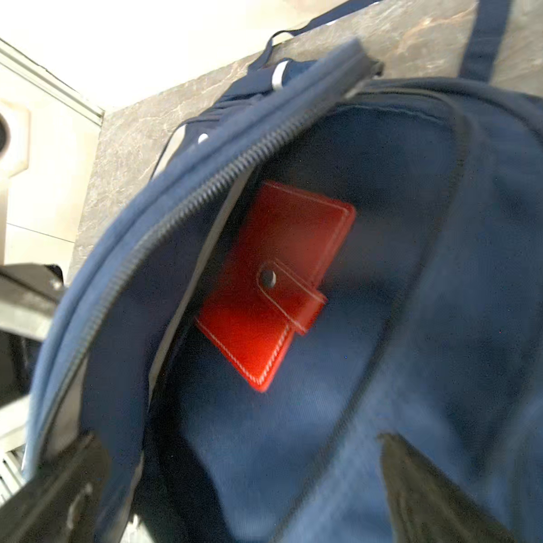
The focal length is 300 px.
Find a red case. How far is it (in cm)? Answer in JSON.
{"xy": [265, 302], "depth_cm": 18.7}
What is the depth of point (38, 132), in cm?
63.2
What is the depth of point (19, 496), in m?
0.07
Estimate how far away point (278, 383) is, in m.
0.17
